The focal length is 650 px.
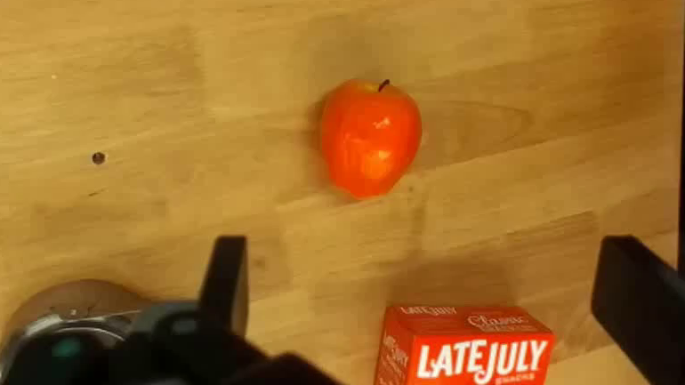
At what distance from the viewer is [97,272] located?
48.8 centimetres

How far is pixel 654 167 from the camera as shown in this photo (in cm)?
63.3

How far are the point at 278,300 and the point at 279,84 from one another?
7.04 inches

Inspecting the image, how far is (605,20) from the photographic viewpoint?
0.572m

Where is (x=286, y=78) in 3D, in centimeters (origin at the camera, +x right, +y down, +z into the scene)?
(-4.3, -8.7, 49.5)

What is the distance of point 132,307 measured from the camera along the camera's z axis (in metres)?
0.474

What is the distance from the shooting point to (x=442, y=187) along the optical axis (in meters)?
0.563

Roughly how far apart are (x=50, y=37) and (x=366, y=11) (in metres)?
0.230

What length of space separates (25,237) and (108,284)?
68mm

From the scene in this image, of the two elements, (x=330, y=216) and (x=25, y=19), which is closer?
(x=25, y=19)

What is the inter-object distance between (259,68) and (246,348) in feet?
1.310

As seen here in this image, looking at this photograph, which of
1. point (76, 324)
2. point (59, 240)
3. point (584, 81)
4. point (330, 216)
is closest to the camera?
point (76, 324)

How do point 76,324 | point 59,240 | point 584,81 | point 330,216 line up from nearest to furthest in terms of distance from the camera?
point 76,324
point 59,240
point 330,216
point 584,81

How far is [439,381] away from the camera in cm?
54.0

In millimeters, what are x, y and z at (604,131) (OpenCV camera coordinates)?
(236, -56, 603)

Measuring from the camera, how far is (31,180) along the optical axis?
17.92 inches

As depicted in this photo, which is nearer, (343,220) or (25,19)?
(25,19)

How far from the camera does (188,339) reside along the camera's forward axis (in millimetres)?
108

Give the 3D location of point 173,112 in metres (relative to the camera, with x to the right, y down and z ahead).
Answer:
(-0.125, -0.059, 0.475)

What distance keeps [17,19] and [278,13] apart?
0.588 ft

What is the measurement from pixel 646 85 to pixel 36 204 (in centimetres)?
52.6

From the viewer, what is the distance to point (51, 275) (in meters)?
0.477

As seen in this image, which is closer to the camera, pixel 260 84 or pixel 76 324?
pixel 76 324
